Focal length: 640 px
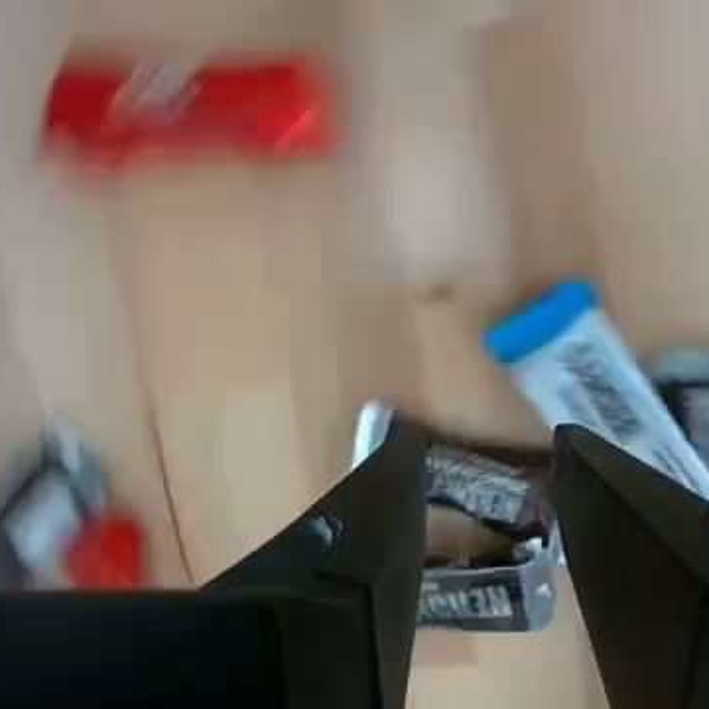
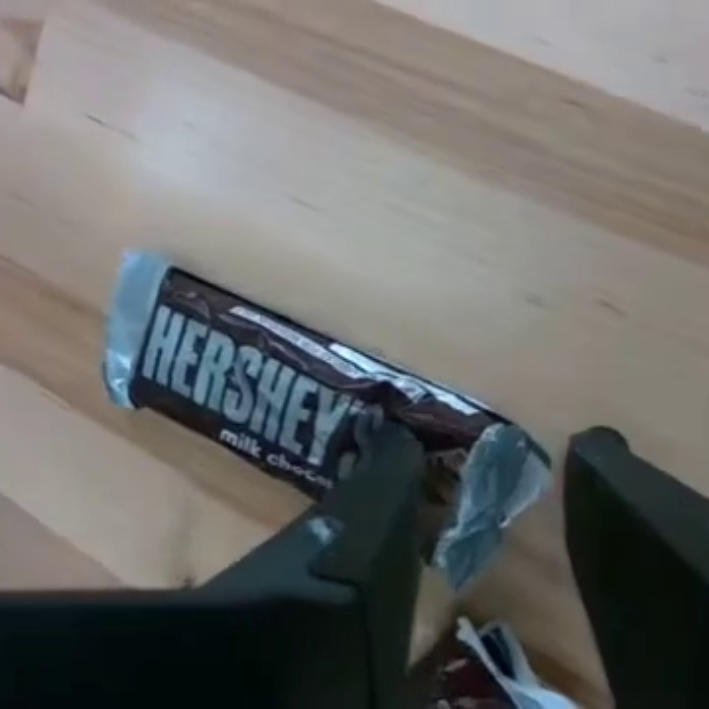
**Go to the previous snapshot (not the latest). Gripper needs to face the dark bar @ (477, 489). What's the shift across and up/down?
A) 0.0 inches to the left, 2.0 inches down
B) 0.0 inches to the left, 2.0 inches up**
A

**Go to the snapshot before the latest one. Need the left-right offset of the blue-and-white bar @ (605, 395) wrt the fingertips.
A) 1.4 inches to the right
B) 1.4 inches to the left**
A

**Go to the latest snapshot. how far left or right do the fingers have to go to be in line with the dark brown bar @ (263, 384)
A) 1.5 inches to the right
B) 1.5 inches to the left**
B

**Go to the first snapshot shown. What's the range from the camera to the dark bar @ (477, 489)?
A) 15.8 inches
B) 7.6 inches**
B

